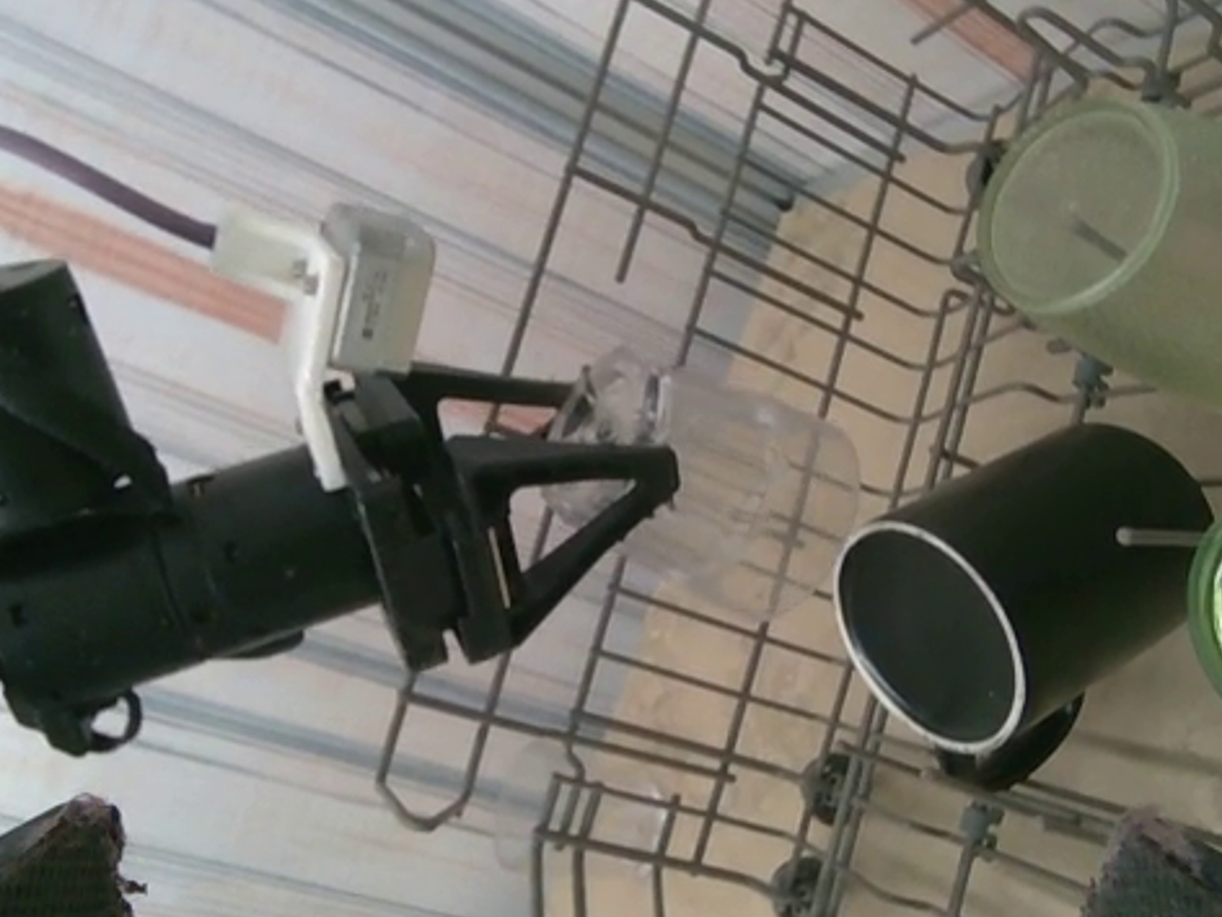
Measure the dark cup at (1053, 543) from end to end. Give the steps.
Actual size ≈ 12.5 cm
Edges: (886, 708), (1156, 443)
Size in pixels = √((1156 - 886)² + (708 - 443)²) = 378 px
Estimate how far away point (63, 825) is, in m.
0.09
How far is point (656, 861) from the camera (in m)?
0.48
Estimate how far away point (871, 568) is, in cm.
34.2
